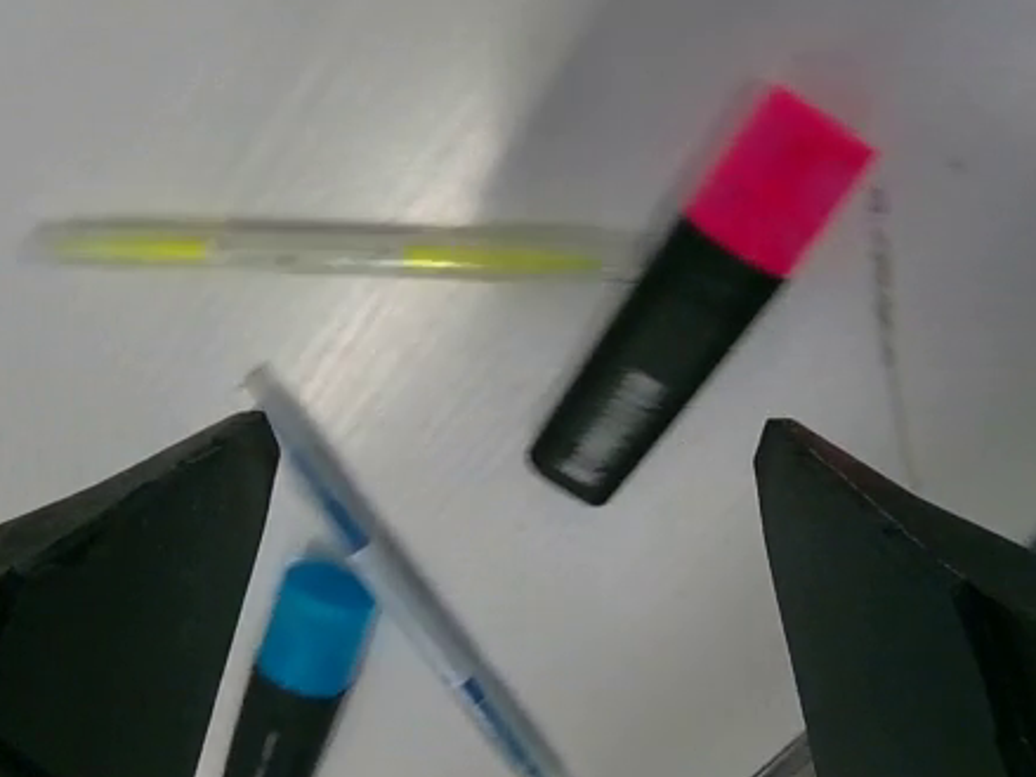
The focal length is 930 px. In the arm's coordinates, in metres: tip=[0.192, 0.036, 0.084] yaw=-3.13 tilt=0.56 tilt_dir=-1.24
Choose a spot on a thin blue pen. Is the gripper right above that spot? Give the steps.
Thin blue pen: at (409, 591)
Where the gripper would land: (585, 299)
Offset right in the image: about -0.046 m
Offset up in the image: about -0.085 m
Image right, in the arm's axes = (cos(yaw), sin(yaw)) = (cos(-3.13), sin(-3.13)) = (-1.000, -0.012)
Image up, in the arm's axes = (-sin(yaw), cos(yaw)) = (0.012, -1.000)
Move = offset right * image right + offset up * image up = -0.046 * (-1.000, -0.012) + (-0.085) * (0.012, -1.000) = (0.045, 0.086) m
Target = tip + move = (0.192, 0.036) + (0.045, 0.086) = (0.237, 0.122) m
Distance to move = sqrt(0.045^2 + 0.086^2) = 0.097 m
Lined up (within 0.02 m)? 0.097 >= 0.02, so no
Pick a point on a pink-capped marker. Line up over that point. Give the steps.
Pink-capped marker: at (706, 289)
Where the gripper would land: (585, 299)
Offset right in the image: about 0.028 m
Offset up in the image: about 0.008 m
Image right, in the arm's axes = (cos(yaw), sin(yaw)) = (cos(-3.13), sin(-3.13)) = (-1.000, -0.012)
Image up, in the arm's axes = (-sin(yaw), cos(yaw)) = (0.012, -1.000)
Move = offset right * image right + offset up * image up = 0.028 * (-1.000, -0.012) + 0.008 * (0.012, -1.000) = (-0.028, -0.008) m
Target = tip + move = (0.192, 0.036) + (-0.028, -0.008) = (0.164, 0.028) m
Distance to move = sqrt((-0.028)^2 + (-0.008)^2) = 0.029 m
Lined up before the move (within 0.02 m)? 0.029 >= 0.02, so no
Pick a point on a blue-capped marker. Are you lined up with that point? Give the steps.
Blue-capped marker: at (291, 695)
Where the gripper would land: (585, 299)
Offset right in the image: about -0.076 m
Offset up in the image: about -0.113 m
Image right, in the arm's axes = (cos(yaw), sin(yaw)) = (cos(-3.13), sin(-3.13)) = (-1.000, -0.012)
Image up, in the arm's axes = (-sin(yaw), cos(yaw)) = (0.012, -1.000)
Move = offset right * image right + offset up * image up = -0.076 * (-1.000, -0.012) + (-0.113) * (0.012, -1.000) = (0.075, 0.114) m
Target = tip + move = (0.192, 0.036) + (0.075, 0.114) = (0.267, 0.150) m
Distance to move = sqrt(0.075^2 + 0.114^2) = 0.136 m
Lined up (within 0.02 m)? 0.136 >= 0.02, so no
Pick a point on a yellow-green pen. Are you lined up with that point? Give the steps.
Yellow-green pen: at (336, 249)
Where the gripper would land: (585, 299)
Offset right in the image: about -0.060 m
Offset up in the image: about 0.010 m
Image right, in the arm's axes = (cos(yaw), sin(yaw)) = (cos(-3.13), sin(-3.13)) = (-1.000, -0.012)
Image up, in the arm's axes = (-sin(yaw), cos(yaw)) = (0.012, -1.000)
Move = offset right * image right + offset up * image up = -0.060 * (-1.000, -0.012) + 0.010 * (0.012, -1.000) = (0.060, -0.009) m
Target = tip + move = (0.192, 0.036) + (0.060, -0.009) = (0.252, 0.027) m
Distance to move = sqrt(0.060^2 + (-0.009)^2) = 0.061 m
Lined up (within 0.02 m)? 0.061 >= 0.02, so no
